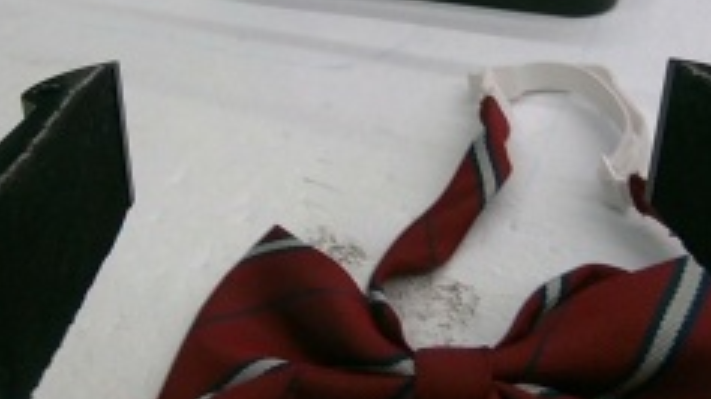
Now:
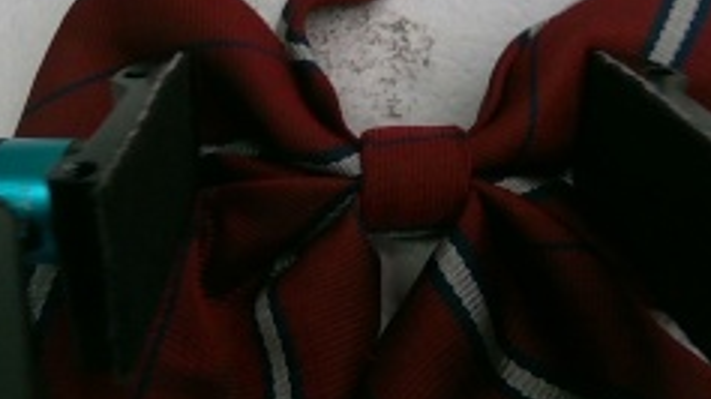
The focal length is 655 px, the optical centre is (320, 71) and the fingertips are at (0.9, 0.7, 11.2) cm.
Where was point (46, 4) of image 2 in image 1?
[210, 272]
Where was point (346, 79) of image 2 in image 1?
[414, 325]
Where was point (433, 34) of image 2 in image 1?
[479, 293]
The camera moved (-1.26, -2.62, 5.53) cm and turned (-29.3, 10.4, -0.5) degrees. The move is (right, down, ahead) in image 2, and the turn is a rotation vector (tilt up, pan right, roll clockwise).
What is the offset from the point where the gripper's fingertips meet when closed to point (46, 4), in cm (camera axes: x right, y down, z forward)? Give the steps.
Same point in image 1: (210, 272)
Lens distortion: small
Corrected for the turn = (210, 272) rotated by (29.3, -10.4, 0.5) degrees = (84, -72)
Shift in y = -72 - 4 = -76 px
Pixels from centre = -72 - 71 = -143 px
Depth = (focal length × move down - pixels from centre × move ahead) / shift = (655 × (-2.62) - (-143) × 5.53) / (-76) = (-1716.1 - (-790.79)) / (-76) = -925.31 / (-76) = 12.2 cm
Right of the camera = (x - centre x) × depth / focal length = (46 - 320) × 12.2 / 655 = -5.1 cm
Down from the camera = (y - centre y) × depth / focal length = (4 - 71) × 12.2 / 655 = -1.2 cm
Offset = (right, down, depth) - fingertips = (-5.1, -1.2, 12.2) - (0.9, 0.7, 11.2) = (-6.0, -1.9, 1.0) cm
Would closing now pinch that exact spot? no
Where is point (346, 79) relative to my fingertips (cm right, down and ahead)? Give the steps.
Same point in image 1: (414, 325)
Lens distortion: small
Corrected for the turn = (414, 325) rotated by (29.3, -10.4, 0.5) degrees = (289, -24)
Shift in y = -24 - 79 = -103 px
Pixels from centre = -24 - 71 = -95 px
Depth = (focal length × move down - pixels from centre × move ahead) / shift = (655 × (-2.62) - (-95) × 5.53) / (-103) = (-1716.1 - (-525.35)) / (-103) = -1190.75 / (-103) = 11.6 cm
Right of the camera = (x - centre x) × depth / focal length = (346 - 320) × 11.6 / 655 = 0.5 cm
Down from the camera = (y - centre y) × depth / focal length = (79 - 71) × 11.6 / 655 = 0.1 cm
Offset = (right, down, depth) - fingertips = (0.5, 0.1, 11.6) - (0.9, 0.7, 11.2) = (-0.4, -0.6, 0.4) cm
Would closing now pinch that exact spot? maybe
